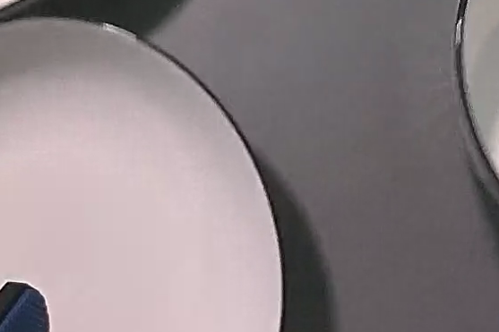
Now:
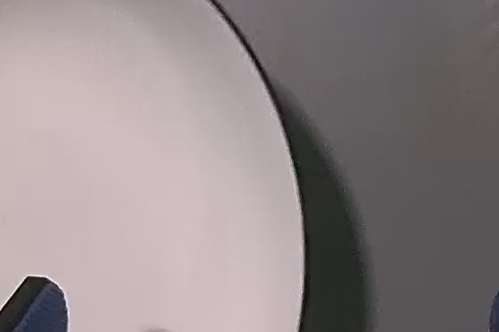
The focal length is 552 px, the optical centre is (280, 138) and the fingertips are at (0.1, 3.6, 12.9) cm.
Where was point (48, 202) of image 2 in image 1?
[67, 249]
